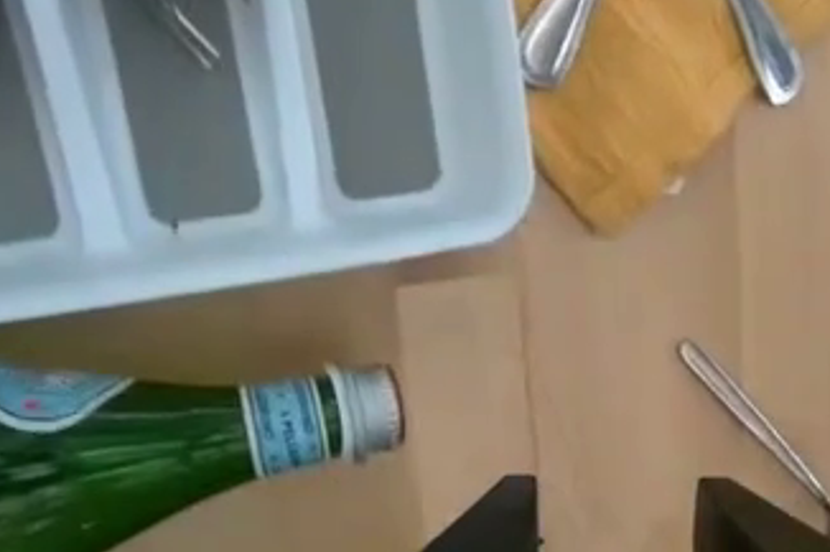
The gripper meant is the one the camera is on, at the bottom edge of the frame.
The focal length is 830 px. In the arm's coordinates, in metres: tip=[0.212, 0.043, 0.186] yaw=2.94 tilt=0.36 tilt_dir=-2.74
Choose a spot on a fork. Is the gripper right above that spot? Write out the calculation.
Fork: at (754, 418)
Where the gripper would land: (406, 349)
Gap right in the picture ≈ 0.150 m
Gap up in the picture ≈ -0.036 m
Picture right, in the arm's axes = (cos(yaw), sin(yaw)) = (cos(2.94), sin(2.94)) = (-0.980, 0.200)
Picture up, in the arm's axes = (-sin(yaw), cos(yaw)) = (-0.200, -0.980)
Move = gap right * picture right + gap up * picture up = 0.150 * (-0.980, 0.200) + (-0.036) * (-0.200, -0.980) = (-0.140, 0.065) m
Goal = tip + move = (0.212, 0.043) + (-0.140, 0.065) = (0.072, 0.108) m
Distance to move = sqrt((-0.140)^2 + 0.065^2) = 0.154 m
Lined up (within 0.02 m)? 0.154 >= 0.02, so no
